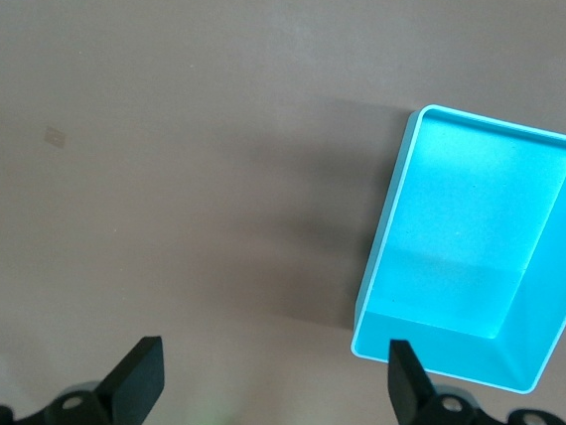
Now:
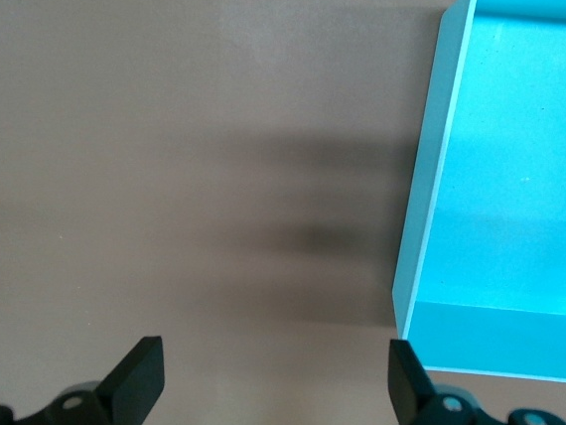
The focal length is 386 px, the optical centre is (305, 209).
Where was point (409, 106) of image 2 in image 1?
[381, 172]
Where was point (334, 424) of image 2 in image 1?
[299, 403]
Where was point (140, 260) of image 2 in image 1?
[171, 255]
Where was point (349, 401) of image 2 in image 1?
[313, 385]
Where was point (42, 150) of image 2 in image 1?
[115, 166]
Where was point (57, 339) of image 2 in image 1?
[96, 306]
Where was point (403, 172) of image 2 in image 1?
[372, 216]
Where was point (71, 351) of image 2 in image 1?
[105, 317]
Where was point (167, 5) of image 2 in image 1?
[222, 82]
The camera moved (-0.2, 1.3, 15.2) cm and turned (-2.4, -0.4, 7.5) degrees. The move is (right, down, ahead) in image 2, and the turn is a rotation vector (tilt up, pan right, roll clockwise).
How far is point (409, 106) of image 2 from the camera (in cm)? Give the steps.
In image 1: (381, 172)
Lens distortion: small
Corrected for the turn = (381, 172) rotated by (2.4, 0.4, -7.5) degrees = (378, 146)
Shift in y = 146 − 106 = 40 px
Pixels from centre = 146 − 209 = -63 px
Depth = (focal length × move down − pixels from centre × move ahead) ÷ shift = (386 × 1.3 − (-63) × 15.2) ÷ 40 = (501.8 − (-957.6)) ÷ 40 = 1459.4 ÷ 40 = 36.5 cm
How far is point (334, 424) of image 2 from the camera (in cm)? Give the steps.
In image 1: (299, 403)
Lens distortion: small
Corrected for the turn = (299, 403) rotated by (2.4, 0.4, -7.5) degrees = (326, 382)
Shift in y = 382 − 424 = -42 px
Pixels from centre = 382 − 209 = 173 px
Depth = (focal length × move down − pixels from centre × move ahead) ÷ shift = (386 × 1.3 − 173 × 15.2) ÷ (-42) = (501.8 − 2629.6) ÷ (-42) = -2127.8 ÷ (-42) = 50.7 cm
